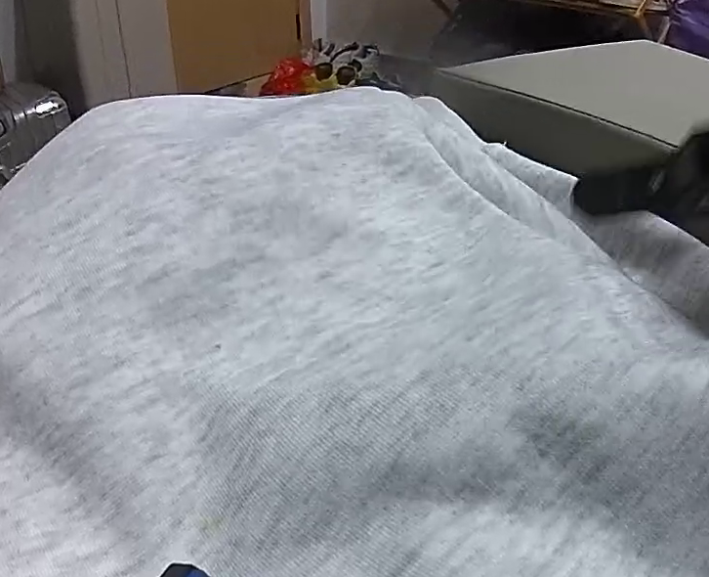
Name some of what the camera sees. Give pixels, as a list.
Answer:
- grey garment (369, 425)

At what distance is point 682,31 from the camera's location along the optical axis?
2.871 feet

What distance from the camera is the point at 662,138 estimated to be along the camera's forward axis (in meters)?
0.270

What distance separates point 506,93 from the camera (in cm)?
34.5

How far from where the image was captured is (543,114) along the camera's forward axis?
0.326m

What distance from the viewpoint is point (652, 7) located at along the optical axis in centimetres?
93.5

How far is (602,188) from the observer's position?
141 mm
